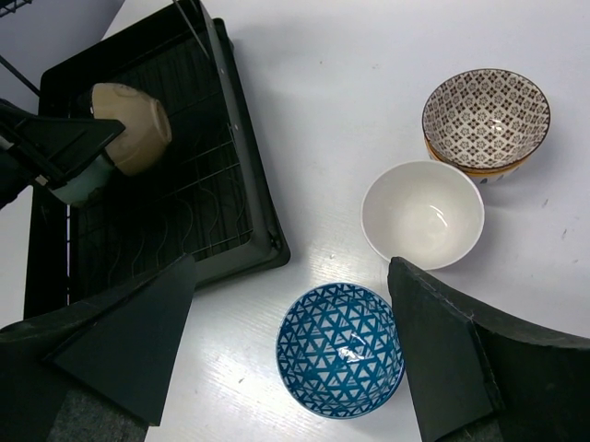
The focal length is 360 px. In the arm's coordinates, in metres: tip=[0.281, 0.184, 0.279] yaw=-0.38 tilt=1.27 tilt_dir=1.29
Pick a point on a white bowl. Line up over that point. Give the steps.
White bowl: pixel (422, 207)
Where the gripper would land: (373, 321)
Gap right in the image ≈ 0.061 m
Gap up in the image ≈ 0.122 m
Image right, in the arm's axes = (cos(yaw), sin(yaw)) = (cos(-0.38), sin(-0.38)) = (0.929, -0.371)
Image up, in the arm's axes = (-sin(yaw), cos(yaw)) = (0.371, 0.929)
Move = gap right * image right + gap up * image up = 0.061 * (0.929, -0.371) + 0.122 * (0.371, 0.929) = (0.102, 0.091) m
Target = tip + move = (0.281, 0.184) + (0.102, 0.091) = (0.383, 0.275) m
Length of the move = sqrt(0.102^2 + 0.091^2) = 0.137 m
Lined up before moving (within 0.02 m)? 0.137 >= 0.02, so no
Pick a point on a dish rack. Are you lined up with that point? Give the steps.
Dish rack: pixel (204, 206)
Where the gripper would land: (373, 321)
Gap right in the image ≈ -0.209 m
Gap up in the image ≈ 0.152 m
Image right, in the arm's axes = (cos(yaw), sin(yaw)) = (cos(-0.38), sin(-0.38)) = (0.929, -0.371)
Image up, in the arm's axes = (-sin(yaw), cos(yaw)) = (0.371, 0.929)
Move = gap right * image right + gap up * image up = -0.209 * (0.929, -0.371) + 0.152 * (0.371, 0.929) = (-0.138, 0.219) m
Target = tip + move = (0.281, 0.184) + (-0.138, 0.219) = (0.143, 0.403) m
Length of the move = sqrt((-0.138)^2 + 0.219^2) = 0.259 m
Lined up (within 0.02 m)? 0.259 >= 0.02, so no
